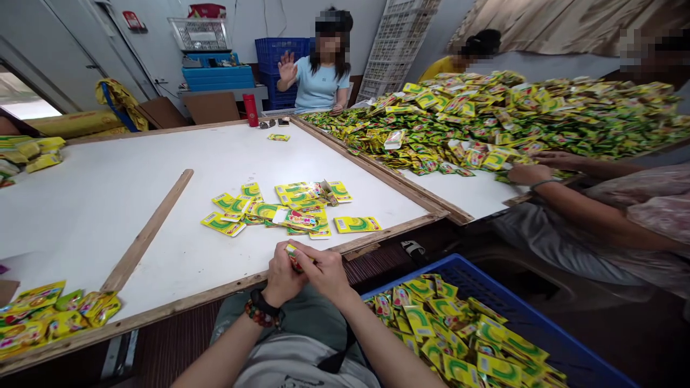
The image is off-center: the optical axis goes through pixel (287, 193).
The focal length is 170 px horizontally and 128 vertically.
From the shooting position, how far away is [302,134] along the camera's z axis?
0.919 metres

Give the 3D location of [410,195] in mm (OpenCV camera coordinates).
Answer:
(403, 7, 552)

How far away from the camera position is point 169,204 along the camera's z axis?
0.538 meters

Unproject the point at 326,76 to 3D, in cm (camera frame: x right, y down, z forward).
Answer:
(25.2, -101.4, 109.7)

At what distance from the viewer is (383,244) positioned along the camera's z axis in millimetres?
1109

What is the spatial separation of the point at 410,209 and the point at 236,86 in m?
2.452

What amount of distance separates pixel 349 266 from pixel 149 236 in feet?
3.295

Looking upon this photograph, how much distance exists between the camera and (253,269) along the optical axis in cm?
38.4

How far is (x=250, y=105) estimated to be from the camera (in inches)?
37.27

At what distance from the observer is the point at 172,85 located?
204.7 cm

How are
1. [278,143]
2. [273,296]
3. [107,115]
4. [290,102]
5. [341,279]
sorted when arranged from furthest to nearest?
[290,102] > [107,115] > [278,143] > [273,296] > [341,279]

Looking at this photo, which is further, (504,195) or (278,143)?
(278,143)

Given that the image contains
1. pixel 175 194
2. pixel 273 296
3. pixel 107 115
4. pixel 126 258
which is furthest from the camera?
pixel 107 115

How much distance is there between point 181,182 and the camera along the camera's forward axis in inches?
23.80

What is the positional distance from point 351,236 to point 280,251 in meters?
0.216

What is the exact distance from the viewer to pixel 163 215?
19.81 inches

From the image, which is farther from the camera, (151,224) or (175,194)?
(175,194)

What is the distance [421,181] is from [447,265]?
1.742 ft

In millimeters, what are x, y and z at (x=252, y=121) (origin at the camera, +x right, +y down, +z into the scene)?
(-212, -585, 1032)

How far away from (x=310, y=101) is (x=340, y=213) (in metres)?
1.207

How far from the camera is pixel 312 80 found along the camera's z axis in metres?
1.108

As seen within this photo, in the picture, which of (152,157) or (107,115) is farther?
(107,115)

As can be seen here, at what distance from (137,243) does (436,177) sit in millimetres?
994
